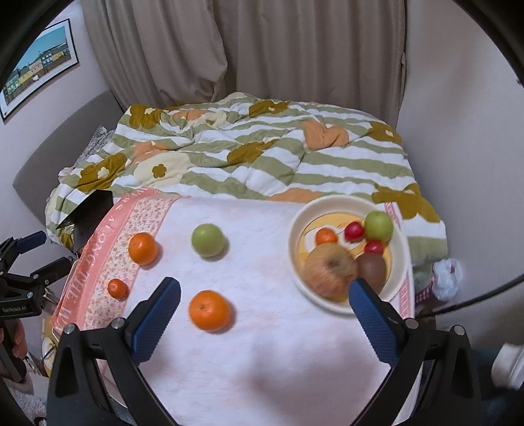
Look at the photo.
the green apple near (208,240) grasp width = 5.1cm
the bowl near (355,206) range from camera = 33.1cm
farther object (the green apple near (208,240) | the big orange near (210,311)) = the green apple
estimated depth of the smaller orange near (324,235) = 29.1cm
